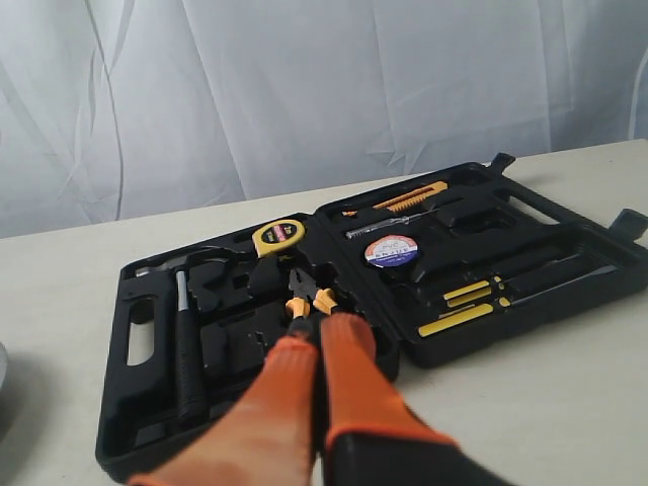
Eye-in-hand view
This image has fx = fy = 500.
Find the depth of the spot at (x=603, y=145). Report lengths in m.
Close to 0.646 metres.

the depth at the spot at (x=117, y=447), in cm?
Its depth is about 32.7 centimetres.

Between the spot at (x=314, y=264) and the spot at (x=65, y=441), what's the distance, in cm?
Looks like 24.1 centimetres.

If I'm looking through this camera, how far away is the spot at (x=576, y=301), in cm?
Approximately 37.5 centimetres.

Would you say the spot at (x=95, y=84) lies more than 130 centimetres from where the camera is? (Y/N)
N

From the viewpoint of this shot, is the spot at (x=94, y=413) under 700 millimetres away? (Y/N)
Y

